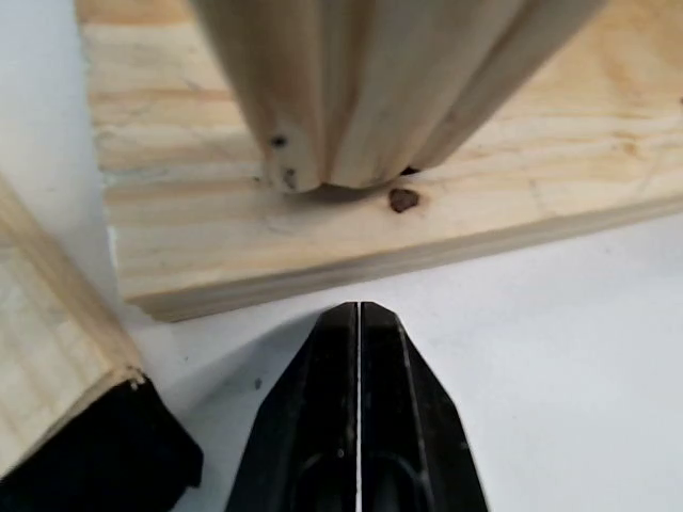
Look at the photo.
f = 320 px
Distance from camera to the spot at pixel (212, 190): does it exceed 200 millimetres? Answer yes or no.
no
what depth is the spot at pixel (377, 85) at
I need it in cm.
roughly 5.4 centimetres
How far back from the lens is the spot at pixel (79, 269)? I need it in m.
roughly 0.092 metres
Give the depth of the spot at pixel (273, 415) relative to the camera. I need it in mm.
roughly 60 millimetres
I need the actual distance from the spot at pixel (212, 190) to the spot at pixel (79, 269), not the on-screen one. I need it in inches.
roughly 1.9 inches
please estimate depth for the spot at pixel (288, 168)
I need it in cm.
roughly 6.8 centimetres
